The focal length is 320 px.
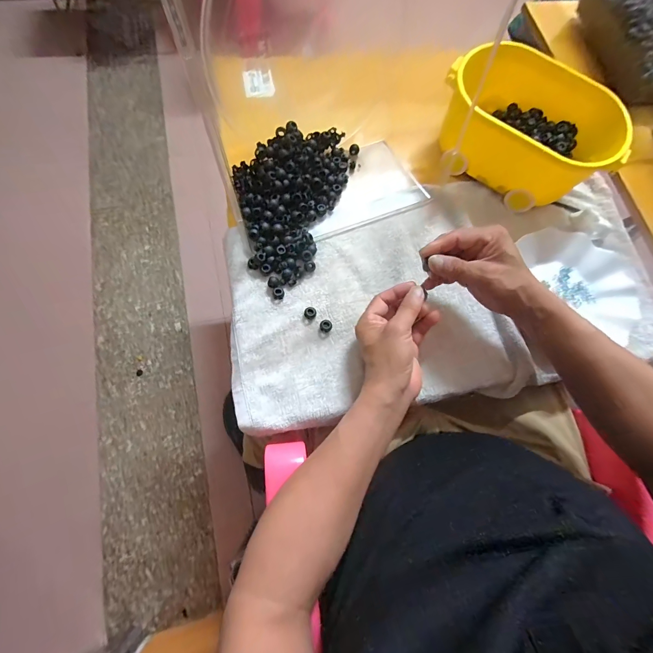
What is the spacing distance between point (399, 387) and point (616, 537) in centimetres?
27.2

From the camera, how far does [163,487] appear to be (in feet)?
2.553

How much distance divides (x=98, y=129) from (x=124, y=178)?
0.243 m

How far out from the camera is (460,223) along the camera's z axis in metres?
0.462

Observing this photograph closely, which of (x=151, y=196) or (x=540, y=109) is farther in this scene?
(x=151, y=196)

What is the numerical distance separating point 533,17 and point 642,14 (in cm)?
20.5

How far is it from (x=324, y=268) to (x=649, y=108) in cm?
67.8

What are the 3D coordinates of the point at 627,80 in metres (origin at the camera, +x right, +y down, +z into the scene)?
(0.564, -0.460, 0.600)

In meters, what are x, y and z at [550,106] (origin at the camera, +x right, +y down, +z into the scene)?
(0.335, -0.330, 0.481)

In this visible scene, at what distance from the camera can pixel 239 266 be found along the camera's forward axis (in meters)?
0.426

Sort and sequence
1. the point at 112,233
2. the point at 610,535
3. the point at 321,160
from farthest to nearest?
1. the point at 112,233
2. the point at 321,160
3. the point at 610,535

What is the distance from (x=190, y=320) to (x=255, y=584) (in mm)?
749

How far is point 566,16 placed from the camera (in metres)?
0.646

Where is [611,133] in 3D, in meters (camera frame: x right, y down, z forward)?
(0.393, -0.266, 0.442)

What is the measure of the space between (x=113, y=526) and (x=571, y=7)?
1.477 metres

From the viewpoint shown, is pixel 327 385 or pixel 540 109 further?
pixel 540 109

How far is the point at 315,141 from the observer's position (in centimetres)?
46.4

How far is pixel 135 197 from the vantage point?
3.392 ft

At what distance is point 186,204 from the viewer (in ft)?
3.146

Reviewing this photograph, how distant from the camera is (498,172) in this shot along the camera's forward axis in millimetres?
456

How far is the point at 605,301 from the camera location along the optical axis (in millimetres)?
450

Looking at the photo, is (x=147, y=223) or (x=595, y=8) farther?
(x=147, y=223)

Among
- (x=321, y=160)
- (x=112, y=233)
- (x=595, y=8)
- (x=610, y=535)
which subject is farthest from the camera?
(x=112, y=233)
